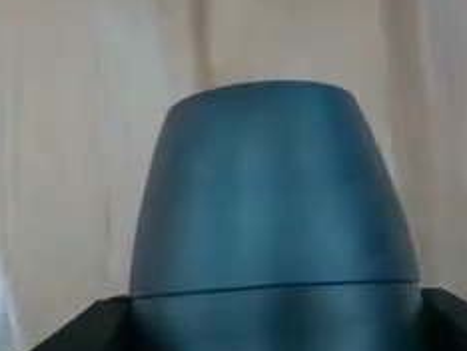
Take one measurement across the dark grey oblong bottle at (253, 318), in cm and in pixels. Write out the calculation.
True size ≈ 3.9 cm
Edge pixels: (135, 321), (420, 315)
Apparent size = √((420 − 135)² + (321 − 315)²) = 285 px
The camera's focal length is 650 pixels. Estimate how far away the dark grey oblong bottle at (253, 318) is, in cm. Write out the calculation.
Distance = focal length × true size / apparent size = 650 × 3.9 / 285 = 8.9 cm
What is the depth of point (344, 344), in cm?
8.1
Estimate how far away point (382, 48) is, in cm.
15.0
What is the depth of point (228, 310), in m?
0.08
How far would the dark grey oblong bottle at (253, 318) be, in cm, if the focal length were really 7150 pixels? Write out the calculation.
Distance = focal length × true size / apparent size = 7150 × 3.9 / 285 = 97.8 cm
